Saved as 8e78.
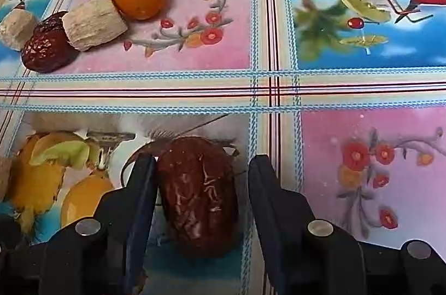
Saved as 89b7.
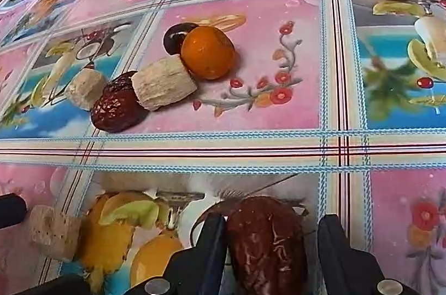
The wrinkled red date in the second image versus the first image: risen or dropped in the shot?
dropped

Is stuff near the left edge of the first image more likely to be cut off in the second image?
no

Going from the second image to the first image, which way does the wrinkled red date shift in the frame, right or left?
left

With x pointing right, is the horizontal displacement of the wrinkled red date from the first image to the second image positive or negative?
positive

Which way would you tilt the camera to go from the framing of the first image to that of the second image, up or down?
up

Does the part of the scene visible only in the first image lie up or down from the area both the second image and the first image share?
down

